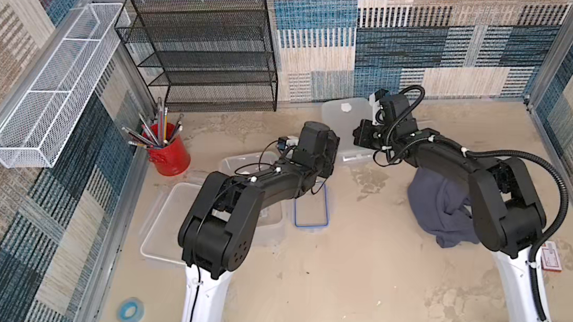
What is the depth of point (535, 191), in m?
0.617
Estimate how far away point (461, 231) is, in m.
0.921
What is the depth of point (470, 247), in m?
0.932
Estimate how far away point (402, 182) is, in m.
1.049
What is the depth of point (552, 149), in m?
1.171
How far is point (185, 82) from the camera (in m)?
1.169
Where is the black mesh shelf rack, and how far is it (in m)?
(199, 47), 1.112 m
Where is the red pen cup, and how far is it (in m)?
(168, 151), 1.013 m
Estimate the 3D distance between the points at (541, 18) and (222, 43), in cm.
85.8
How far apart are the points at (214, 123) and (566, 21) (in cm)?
100.8
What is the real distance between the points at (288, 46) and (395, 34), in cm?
29.9
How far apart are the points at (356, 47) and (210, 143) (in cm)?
49.4
